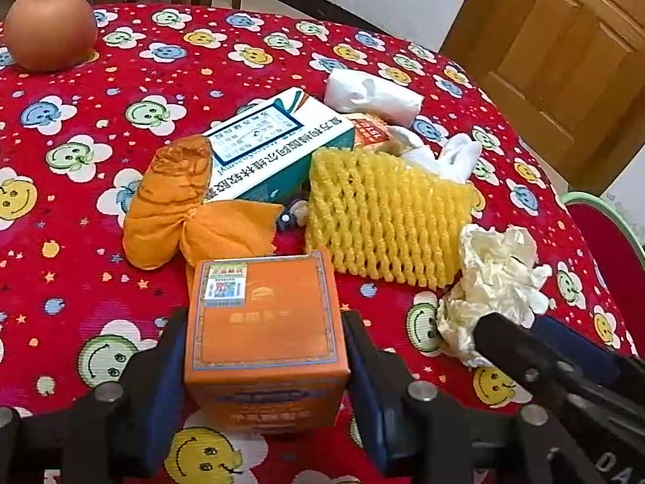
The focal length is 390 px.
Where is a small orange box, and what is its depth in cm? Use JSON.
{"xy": [266, 332], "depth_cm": 10.1}
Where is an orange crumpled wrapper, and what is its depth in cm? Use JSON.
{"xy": [182, 213], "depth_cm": 15.1}
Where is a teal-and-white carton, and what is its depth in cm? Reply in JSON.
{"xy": [270, 150], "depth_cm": 18.2}
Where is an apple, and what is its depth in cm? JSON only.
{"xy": [50, 31], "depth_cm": 21.9}
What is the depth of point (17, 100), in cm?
21.7
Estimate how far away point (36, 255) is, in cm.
15.5
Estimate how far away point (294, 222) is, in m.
0.195
